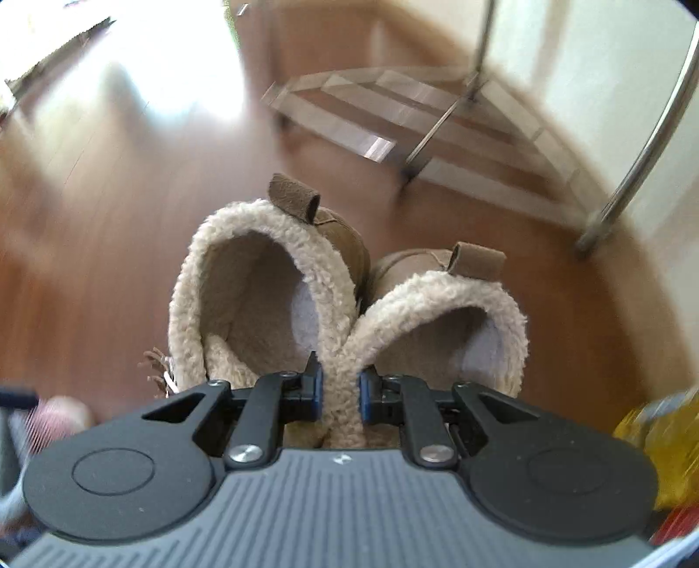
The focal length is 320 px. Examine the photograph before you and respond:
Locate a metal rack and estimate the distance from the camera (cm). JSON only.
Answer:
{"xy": [437, 131], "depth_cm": 52.4}

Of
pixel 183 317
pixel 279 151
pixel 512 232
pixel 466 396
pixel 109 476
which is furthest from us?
pixel 279 151

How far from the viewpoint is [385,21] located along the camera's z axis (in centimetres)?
89.0

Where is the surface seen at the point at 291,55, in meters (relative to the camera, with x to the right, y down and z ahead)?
(-0.131, -0.614, 0.732)

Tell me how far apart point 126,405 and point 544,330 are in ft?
1.703

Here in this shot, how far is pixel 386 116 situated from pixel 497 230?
0.992ft

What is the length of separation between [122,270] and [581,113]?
69.8 centimetres

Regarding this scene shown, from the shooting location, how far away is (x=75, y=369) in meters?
0.332

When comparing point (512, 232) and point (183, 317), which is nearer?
point (183, 317)

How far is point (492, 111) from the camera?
534 millimetres

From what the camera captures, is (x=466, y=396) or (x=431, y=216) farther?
(x=431, y=216)

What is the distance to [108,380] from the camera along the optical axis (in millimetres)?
328

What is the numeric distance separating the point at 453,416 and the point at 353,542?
48mm

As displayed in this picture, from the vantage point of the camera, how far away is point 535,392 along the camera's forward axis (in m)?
0.310

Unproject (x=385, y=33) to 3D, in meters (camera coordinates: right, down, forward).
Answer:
(0.147, -0.790, 0.818)

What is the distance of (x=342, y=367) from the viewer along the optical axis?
4.20 inches

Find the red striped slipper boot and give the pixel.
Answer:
(57, 415)

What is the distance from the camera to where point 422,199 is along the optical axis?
0.448 m

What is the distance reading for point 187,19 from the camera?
3.663 ft
